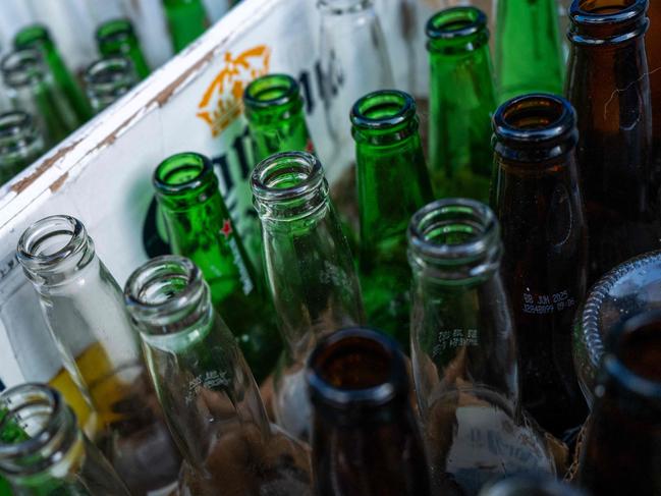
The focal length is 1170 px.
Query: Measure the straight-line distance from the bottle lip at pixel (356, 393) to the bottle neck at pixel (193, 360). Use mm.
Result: Around 76 millimetres.
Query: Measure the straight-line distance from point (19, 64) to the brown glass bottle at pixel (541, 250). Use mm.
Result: Around 325 millimetres.
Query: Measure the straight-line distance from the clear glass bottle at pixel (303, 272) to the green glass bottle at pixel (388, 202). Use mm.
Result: Around 52 millimetres.
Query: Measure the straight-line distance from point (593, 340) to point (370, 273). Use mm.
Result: Around 128 millimetres.
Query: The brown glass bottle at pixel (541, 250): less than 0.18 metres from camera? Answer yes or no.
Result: No.
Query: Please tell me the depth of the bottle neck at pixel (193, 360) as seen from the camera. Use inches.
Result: Around 14.5 inches.
